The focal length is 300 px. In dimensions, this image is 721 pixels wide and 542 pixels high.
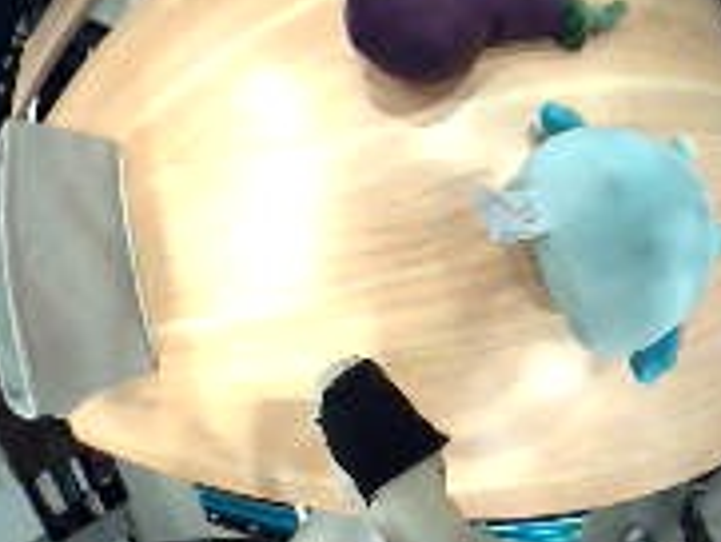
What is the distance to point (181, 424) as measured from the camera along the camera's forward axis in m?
0.303

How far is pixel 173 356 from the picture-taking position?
0.299m

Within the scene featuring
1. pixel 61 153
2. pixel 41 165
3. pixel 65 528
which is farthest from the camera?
pixel 65 528

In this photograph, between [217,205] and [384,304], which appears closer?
[384,304]

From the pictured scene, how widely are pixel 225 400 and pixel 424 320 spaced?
0.731 ft

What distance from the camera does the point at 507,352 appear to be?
0.676ft

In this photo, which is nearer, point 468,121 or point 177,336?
point 468,121

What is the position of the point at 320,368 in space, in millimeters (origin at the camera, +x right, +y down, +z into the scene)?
(-32, 83, 247)

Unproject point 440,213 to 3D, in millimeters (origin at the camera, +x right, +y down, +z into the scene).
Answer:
(57, -41, 216)

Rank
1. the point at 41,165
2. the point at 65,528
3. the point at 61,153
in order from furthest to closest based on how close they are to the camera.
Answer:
the point at 65,528 → the point at 61,153 → the point at 41,165

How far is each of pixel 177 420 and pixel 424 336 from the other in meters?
0.324

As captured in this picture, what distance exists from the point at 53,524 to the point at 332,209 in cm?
297.8

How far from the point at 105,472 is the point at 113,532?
2.172 ft

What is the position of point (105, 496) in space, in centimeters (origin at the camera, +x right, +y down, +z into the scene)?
(-204.2, 187.5, 144.8)

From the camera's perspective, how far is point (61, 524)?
3.218 feet

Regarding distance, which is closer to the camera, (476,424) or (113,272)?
(476,424)

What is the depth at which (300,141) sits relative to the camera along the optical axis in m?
0.244

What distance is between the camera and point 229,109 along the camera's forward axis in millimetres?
263

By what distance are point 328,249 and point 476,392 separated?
15.8 centimetres

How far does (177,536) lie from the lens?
1456 millimetres

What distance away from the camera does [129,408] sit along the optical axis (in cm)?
33.7

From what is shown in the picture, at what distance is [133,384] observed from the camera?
1.076 ft

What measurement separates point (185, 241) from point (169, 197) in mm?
59
